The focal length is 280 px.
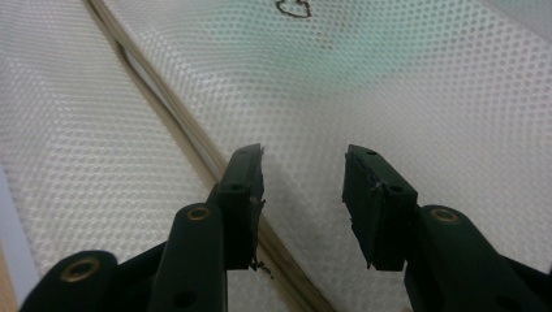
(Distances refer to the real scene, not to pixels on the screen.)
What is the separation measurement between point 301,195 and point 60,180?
0.377ft

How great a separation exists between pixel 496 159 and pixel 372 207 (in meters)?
0.104

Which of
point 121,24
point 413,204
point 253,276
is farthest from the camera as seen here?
point 121,24

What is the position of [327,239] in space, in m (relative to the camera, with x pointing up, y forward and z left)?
(-0.035, 0.119, -0.022)

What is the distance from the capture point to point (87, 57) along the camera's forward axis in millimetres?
171

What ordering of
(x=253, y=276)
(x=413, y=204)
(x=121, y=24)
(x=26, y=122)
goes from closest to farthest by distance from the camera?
1. (x=413, y=204)
2. (x=253, y=276)
3. (x=26, y=122)
4. (x=121, y=24)

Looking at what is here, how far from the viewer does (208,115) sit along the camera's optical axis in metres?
0.143

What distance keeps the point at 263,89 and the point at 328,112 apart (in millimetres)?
36

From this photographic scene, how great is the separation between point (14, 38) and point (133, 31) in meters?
0.076

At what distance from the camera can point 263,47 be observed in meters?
0.160

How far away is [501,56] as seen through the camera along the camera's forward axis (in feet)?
0.476

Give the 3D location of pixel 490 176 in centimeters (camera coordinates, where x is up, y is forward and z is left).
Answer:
(-1.0, 13.5, -10.3)

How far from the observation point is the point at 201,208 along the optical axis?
0.235ft

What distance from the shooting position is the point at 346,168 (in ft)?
0.327

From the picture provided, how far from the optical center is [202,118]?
14.3 centimetres

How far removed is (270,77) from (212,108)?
0.115 feet

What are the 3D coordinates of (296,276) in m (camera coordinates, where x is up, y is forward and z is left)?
(-0.050, 0.117, -0.009)

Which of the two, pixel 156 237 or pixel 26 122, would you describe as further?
pixel 26 122

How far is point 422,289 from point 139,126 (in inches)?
5.58

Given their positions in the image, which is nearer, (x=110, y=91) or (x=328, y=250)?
(x=328, y=250)

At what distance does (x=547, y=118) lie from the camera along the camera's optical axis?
0.135 m

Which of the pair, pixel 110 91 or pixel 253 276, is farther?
pixel 110 91

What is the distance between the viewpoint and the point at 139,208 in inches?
5.04
